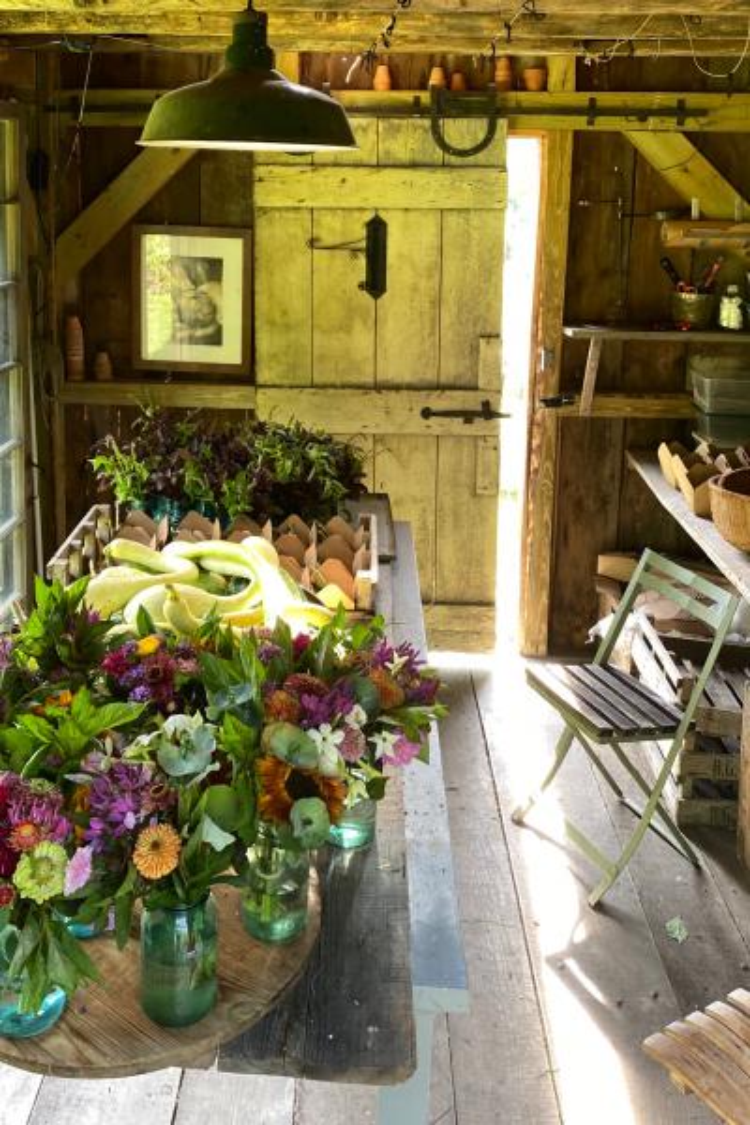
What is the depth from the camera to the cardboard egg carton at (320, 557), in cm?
382.6
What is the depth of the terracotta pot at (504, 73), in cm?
588.7
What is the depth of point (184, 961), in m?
1.810
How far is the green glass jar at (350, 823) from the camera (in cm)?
234.8
